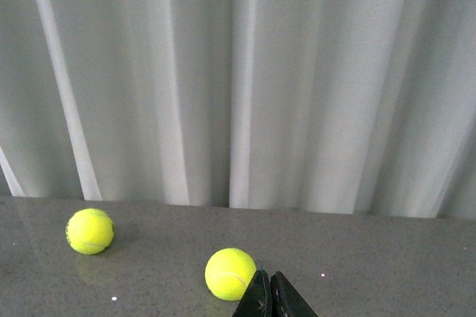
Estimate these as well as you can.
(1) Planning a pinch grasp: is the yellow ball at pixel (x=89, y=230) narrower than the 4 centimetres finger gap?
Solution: No
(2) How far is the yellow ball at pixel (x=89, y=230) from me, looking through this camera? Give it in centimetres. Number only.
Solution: 50.0
